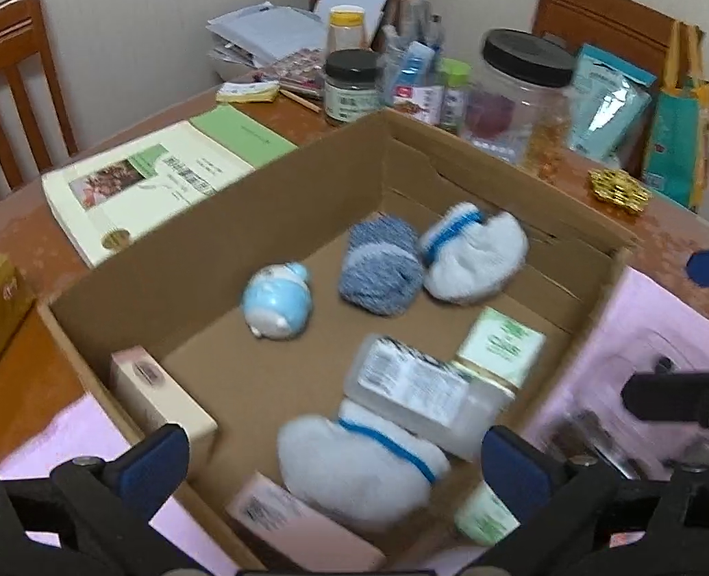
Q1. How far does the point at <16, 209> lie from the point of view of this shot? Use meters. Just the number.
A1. 0.459

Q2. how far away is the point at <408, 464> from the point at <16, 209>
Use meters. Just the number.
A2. 0.477

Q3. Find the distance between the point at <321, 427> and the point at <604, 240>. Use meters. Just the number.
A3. 0.215

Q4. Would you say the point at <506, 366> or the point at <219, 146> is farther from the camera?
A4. point at <219, 146>

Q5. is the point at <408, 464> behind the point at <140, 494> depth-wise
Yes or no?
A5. yes

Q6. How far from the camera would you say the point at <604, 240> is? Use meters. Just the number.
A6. 0.306

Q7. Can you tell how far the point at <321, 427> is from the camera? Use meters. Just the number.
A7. 0.276

